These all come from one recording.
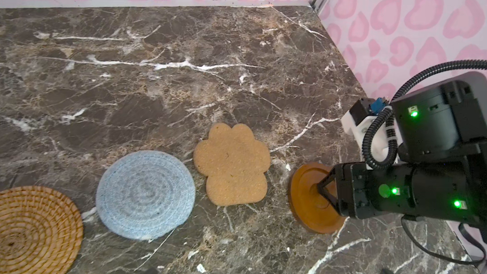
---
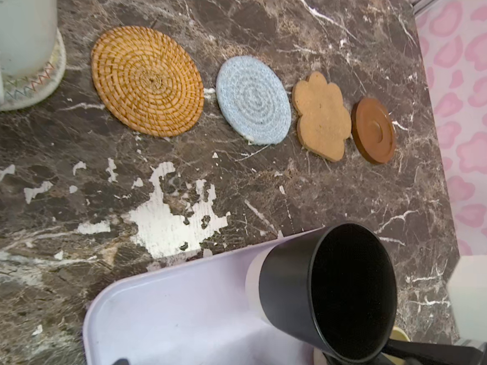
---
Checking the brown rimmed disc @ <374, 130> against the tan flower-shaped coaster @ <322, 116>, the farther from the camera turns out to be the brown rimmed disc.
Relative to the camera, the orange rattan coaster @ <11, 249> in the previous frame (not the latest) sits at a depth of 21.7 cm.
